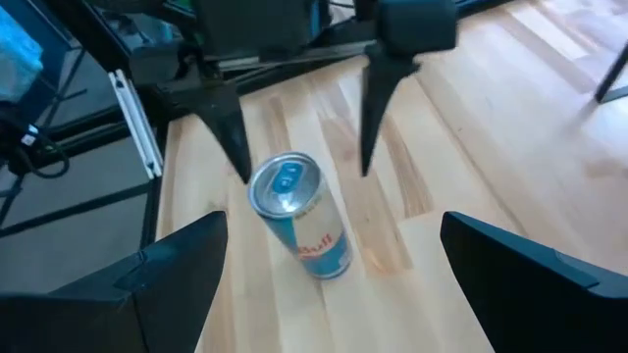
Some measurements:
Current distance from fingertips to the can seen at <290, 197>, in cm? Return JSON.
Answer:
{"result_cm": 10.2}
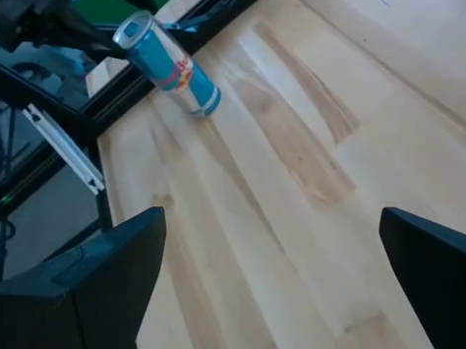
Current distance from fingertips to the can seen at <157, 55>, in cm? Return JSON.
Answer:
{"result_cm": 28.2}
